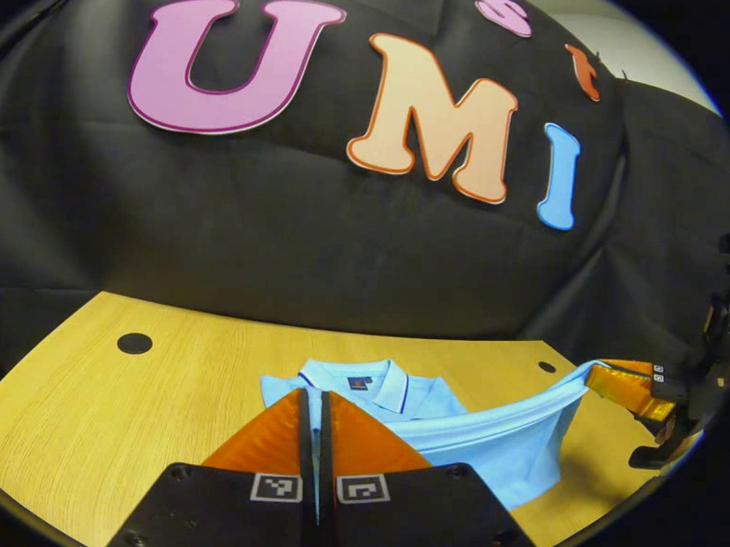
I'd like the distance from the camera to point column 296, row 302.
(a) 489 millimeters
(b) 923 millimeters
a
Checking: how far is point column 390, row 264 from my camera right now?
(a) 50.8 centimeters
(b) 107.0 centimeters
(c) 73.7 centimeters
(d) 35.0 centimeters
a
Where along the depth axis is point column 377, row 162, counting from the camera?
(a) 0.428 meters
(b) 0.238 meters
a
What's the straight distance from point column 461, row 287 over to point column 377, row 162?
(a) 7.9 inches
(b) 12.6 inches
b
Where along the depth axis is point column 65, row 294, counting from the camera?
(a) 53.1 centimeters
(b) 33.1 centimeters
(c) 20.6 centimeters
b
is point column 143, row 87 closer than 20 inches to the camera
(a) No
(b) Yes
b
